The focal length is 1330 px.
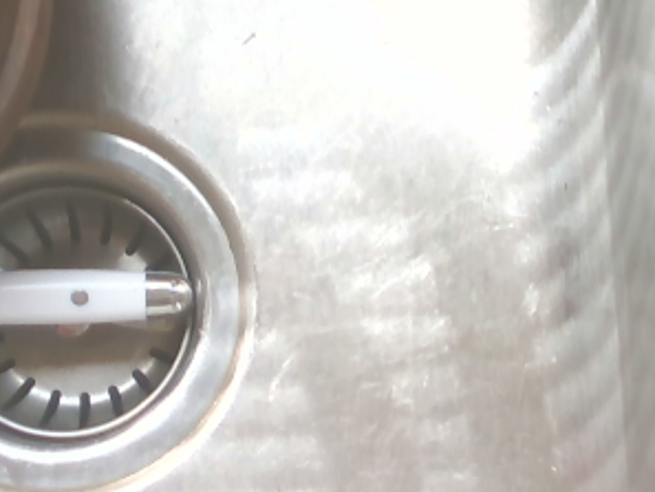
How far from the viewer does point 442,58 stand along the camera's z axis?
40.5 cm

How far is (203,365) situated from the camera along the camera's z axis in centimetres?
40.5

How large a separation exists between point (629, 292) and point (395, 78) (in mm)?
97

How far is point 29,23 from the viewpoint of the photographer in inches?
14.08

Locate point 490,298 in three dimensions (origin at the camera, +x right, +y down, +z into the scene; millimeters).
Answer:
(49, 16, 398)

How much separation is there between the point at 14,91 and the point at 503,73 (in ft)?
0.47

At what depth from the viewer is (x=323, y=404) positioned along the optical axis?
399 millimetres

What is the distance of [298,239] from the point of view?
40.4cm

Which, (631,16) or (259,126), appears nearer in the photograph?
(631,16)

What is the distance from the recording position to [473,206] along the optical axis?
15.78 inches

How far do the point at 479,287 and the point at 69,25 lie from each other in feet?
0.48

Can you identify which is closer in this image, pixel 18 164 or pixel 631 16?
pixel 631 16

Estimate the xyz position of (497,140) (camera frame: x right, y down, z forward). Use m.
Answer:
(0.051, -0.032, 0.401)

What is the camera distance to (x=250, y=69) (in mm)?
409

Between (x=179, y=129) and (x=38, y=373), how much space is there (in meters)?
0.09

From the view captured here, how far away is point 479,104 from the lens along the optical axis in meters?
0.40

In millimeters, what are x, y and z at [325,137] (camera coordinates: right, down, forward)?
(-1, -33, 406)

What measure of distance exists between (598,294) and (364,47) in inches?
4.04

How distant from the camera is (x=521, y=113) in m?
0.40

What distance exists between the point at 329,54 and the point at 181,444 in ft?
0.41
